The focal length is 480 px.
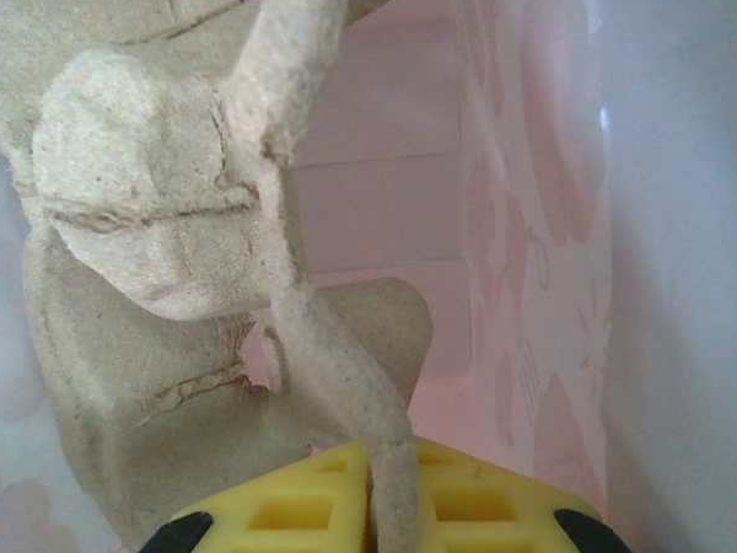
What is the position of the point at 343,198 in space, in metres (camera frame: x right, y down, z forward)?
(-0.015, -0.048, 0.295)

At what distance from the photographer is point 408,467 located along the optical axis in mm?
61

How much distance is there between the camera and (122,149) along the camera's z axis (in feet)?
0.225

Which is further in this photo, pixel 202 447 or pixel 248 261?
pixel 202 447

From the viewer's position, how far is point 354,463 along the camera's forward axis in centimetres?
7.7

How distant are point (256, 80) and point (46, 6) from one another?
5.4cm

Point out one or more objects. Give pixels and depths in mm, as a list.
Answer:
- carrier (334,364): 62 mm

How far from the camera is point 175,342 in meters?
0.107

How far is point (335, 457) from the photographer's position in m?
0.080

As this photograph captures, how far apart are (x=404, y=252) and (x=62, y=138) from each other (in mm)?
237

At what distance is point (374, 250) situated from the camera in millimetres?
301

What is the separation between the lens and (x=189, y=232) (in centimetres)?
7.2

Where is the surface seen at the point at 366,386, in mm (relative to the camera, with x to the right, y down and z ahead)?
(0, 14, 61)

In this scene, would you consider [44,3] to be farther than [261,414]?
No

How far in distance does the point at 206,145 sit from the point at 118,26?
0.139ft

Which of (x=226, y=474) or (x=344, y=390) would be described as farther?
(x=226, y=474)

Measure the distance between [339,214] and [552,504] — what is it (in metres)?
0.247

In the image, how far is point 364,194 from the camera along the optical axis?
0.963ft
